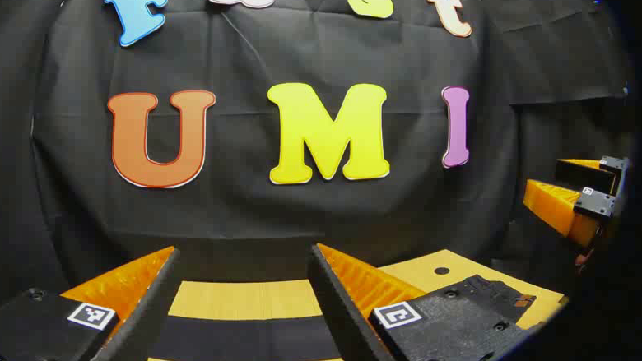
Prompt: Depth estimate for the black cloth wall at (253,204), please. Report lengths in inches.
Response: About 26.4 inches.

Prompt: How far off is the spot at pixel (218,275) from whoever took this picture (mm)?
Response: About 674 millimeters.

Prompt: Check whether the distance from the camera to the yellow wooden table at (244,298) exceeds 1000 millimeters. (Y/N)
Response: N.

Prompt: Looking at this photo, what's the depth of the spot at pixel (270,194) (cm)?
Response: About 67.9 centimeters.

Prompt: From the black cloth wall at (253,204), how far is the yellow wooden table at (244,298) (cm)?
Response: About 29.3 centimeters.

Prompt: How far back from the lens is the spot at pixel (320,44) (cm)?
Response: About 66.2 centimeters.

